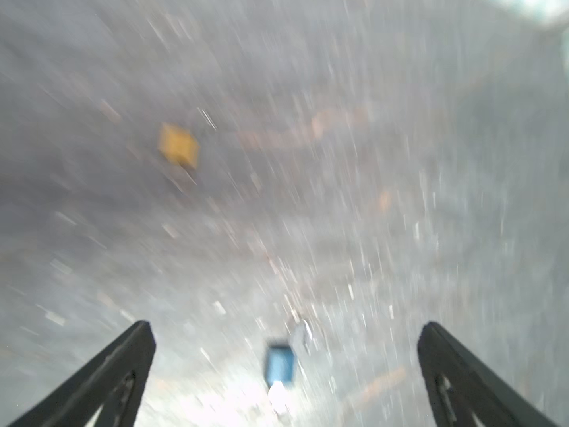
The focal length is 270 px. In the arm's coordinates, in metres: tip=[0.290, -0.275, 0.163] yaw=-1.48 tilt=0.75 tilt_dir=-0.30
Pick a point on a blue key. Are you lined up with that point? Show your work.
Blue key: at (281, 365)
Where the gripper would land if lowered vertically: (222, 286)
Error right in the picture ≈ 0.054 m
Error up in the picture ≈ -0.066 m
Picture right, in the arm's axes = (cos(yaw), sin(yaw)) = (cos(-1.48), sin(-1.48)) = (0.091, -0.996)
Picture up, in the arm's axes = (-sin(yaw), cos(yaw)) = (0.996, 0.091)
Move = error right * picture right + error up * picture up = 0.054 * (0.091, -0.996) + (-0.066) * (0.996, 0.091) = (-0.061, -0.060) m
New position = tip + move = (0.290, -0.275) + (-0.061, -0.060) = (0.229, -0.335) m
Distance to move = sqrt((-0.061)^2 + (-0.060)^2) = 0.086 m
Lined up (within 0.02 m)? 0.086 >= 0.02, so no
